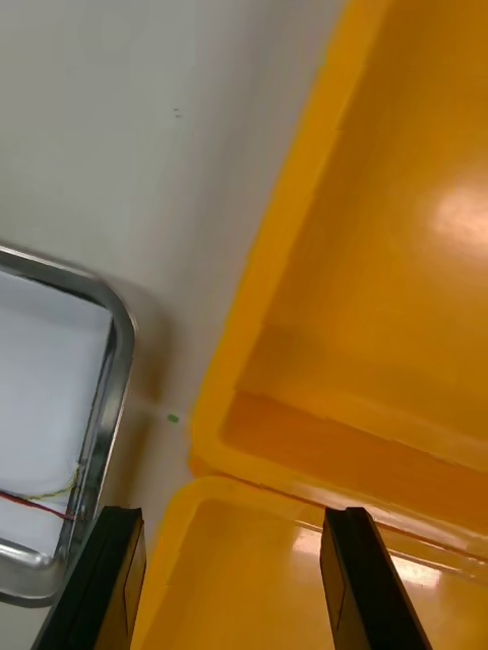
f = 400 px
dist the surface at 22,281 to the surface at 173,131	131 millimetres.
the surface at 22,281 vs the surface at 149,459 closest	The surface at 22,281.
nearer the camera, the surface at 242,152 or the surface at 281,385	The surface at 242,152.
